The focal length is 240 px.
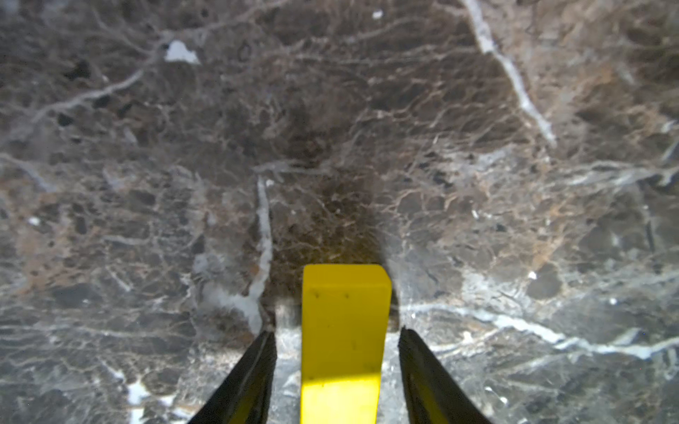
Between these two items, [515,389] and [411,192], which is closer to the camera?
[411,192]

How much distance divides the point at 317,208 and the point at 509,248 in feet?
0.26

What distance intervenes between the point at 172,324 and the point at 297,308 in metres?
0.05

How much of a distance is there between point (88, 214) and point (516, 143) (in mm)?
148

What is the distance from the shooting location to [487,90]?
0.08m

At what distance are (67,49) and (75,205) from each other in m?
0.04

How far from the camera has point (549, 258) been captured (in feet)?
0.32

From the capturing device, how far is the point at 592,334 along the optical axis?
11.0cm

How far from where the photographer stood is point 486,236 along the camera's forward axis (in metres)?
0.09

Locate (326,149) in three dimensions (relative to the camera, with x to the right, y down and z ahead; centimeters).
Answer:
(-0.3, -1.8, 8.0)

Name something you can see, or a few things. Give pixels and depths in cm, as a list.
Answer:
- block (345,330): 8.0 cm

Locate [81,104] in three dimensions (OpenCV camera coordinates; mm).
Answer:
(-75, -28, 71)

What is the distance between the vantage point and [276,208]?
3.27 inches

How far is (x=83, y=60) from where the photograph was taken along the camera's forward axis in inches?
2.68

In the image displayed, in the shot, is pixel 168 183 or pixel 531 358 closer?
pixel 168 183

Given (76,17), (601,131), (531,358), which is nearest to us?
(76,17)

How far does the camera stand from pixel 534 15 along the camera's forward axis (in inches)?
2.98

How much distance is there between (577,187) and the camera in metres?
0.09
